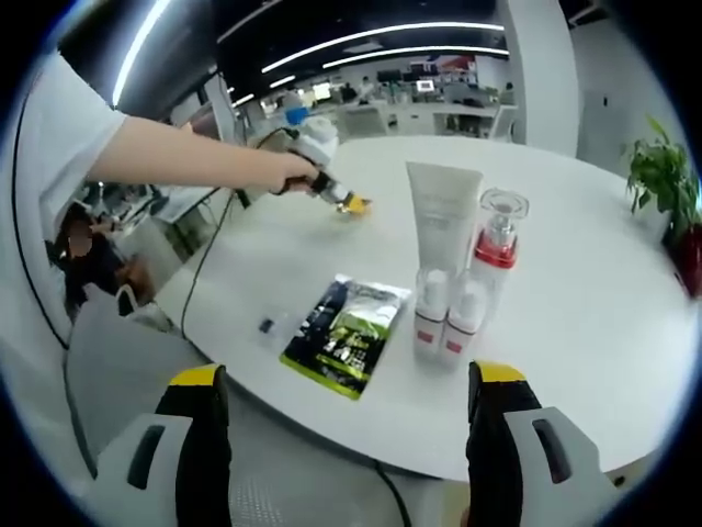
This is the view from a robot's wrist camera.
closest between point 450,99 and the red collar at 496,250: the red collar at 496,250
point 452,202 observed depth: 15.9 centimetres
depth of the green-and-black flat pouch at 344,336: 27.7 centimetres
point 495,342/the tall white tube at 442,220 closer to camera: the tall white tube at 442,220
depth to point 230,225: 63.2 centimetres
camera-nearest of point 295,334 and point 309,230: point 295,334
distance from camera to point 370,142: 102.6 centimetres
